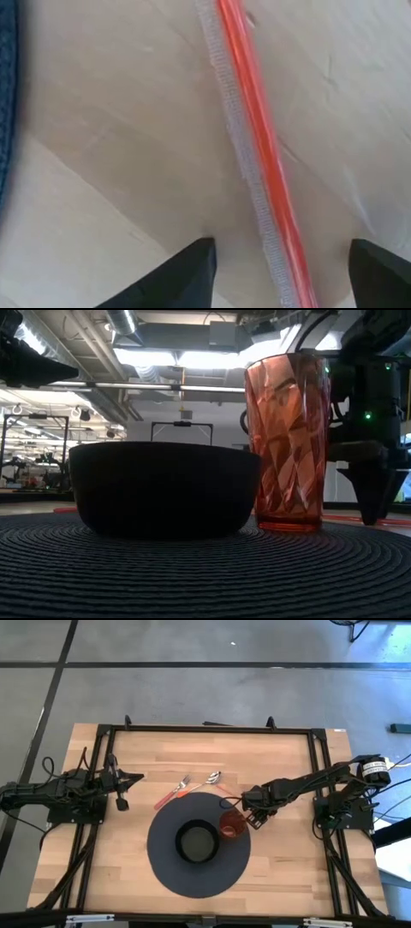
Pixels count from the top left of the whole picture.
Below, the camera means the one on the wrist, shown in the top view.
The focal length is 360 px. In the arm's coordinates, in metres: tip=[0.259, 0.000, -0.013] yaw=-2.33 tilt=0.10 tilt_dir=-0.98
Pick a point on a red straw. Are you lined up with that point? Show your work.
Red straw: pixel (270, 187)
Spot straight below the gripper: (284, 248)
Offset right in the image ≈ -0.004 m
Offset up in the image ≈ 0.021 m
Image right, in the arm's axes = (cos(yaw), sin(yaw)) = (cos(-2.33), sin(-2.33)) = (-0.688, -0.725)
Image up, in the arm's axes = (-sin(yaw), cos(yaw)) = (0.725, -0.688)
Move = offset right × image right + offset up × image up = -0.004 × (-0.688, -0.725) + 0.021 × (0.725, -0.688) = (0.018, -0.012) m
Goal = tip + move = (0.259, 0.000) + (0.018, -0.012) = (0.277, -0.012) m
Distance to move = √(0.018² + (-0.012)²) = 0.022 m
Lined up (within 0.02 m)? 0.022 ≥ 0.02, so no
